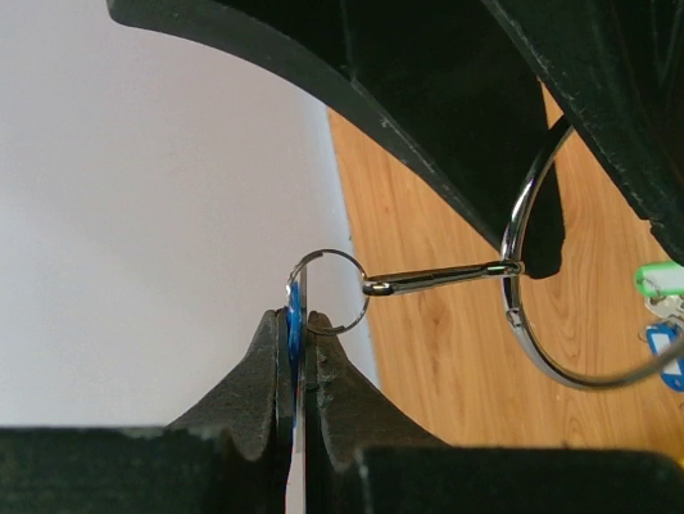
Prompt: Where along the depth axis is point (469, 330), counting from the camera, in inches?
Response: 22.6

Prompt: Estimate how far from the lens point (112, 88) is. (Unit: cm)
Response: 65.5

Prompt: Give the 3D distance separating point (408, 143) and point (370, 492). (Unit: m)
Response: 0.098

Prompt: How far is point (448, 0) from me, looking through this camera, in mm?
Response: 128

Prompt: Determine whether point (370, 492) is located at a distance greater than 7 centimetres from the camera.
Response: Nope

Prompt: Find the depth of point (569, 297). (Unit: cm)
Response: 45.7

